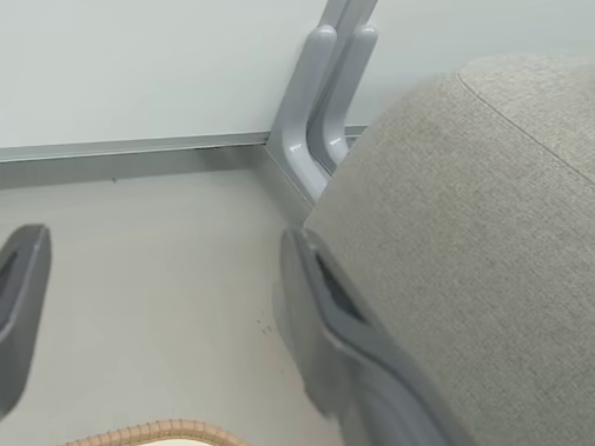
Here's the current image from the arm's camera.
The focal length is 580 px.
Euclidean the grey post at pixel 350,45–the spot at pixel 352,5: 2.0 inches
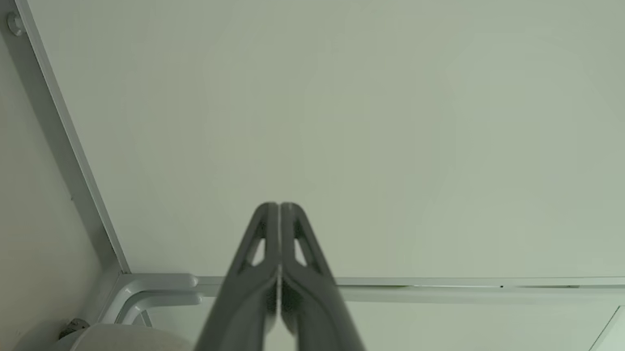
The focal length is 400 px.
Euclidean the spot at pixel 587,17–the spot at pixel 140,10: 24.6 inches
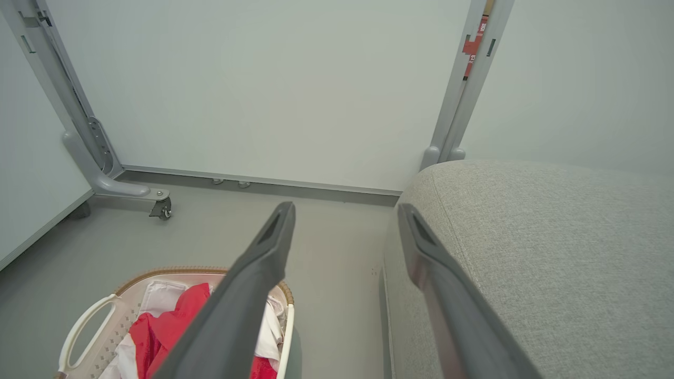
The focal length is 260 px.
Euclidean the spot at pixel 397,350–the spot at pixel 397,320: 1.5 inches
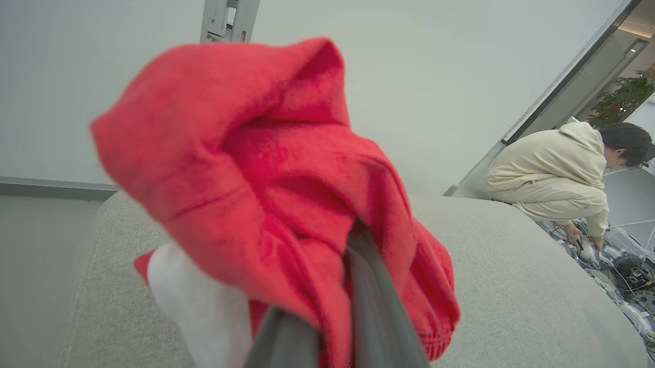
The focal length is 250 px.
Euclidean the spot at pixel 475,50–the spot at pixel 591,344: 26.3 inches
